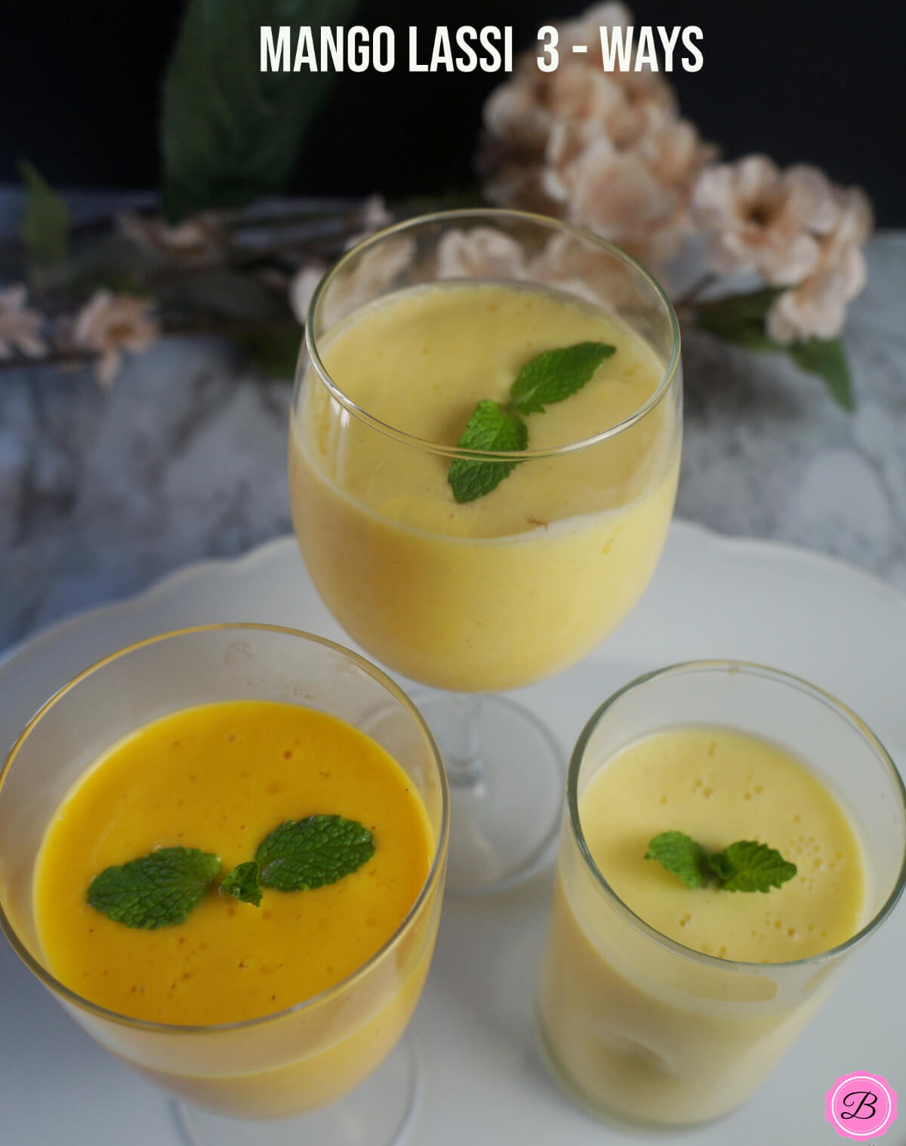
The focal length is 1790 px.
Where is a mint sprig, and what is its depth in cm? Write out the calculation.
Position in the image: (198, 870)
Edge pixels: (88, 902), (372, 840)
Size in the image = √((372 − 88)² + (902 − 840)²) = 291 px
Actual size ≈ 4.8 cm
Distance = focal length × actual size / size in the image = 1790 × 4.8 / 291 = 29.5 cm
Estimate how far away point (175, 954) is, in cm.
29.1
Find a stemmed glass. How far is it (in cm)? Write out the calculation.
Position in the image: (482, 563)
Edge pixels: (482, 210), (487, 888)
Size in the image = √((487 − 482)² + (888 − 210)²) = 678 px
Actual size ≈ 12.6 cm
Distance = focal length × actual size / size in the image = 1790 × 12.6 / 678 = 33.3 cm
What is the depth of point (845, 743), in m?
0.324
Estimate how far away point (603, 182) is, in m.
0.449
